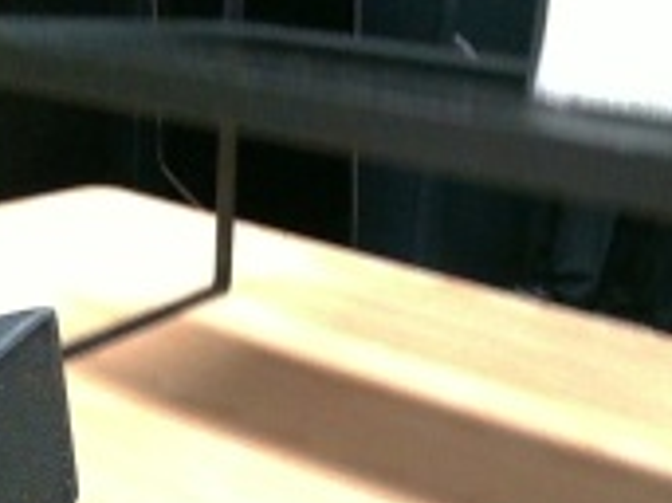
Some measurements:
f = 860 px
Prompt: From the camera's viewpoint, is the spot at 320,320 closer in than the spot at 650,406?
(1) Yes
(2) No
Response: (2)

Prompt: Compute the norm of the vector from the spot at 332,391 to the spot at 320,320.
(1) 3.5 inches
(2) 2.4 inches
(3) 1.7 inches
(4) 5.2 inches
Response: (1)

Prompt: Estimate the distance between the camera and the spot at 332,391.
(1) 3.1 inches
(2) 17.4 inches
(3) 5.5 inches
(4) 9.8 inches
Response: (2)

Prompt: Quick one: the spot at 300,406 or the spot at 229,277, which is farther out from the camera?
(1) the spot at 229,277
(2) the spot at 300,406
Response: (1)

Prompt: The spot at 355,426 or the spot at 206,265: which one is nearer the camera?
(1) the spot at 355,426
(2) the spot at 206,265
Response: (1)

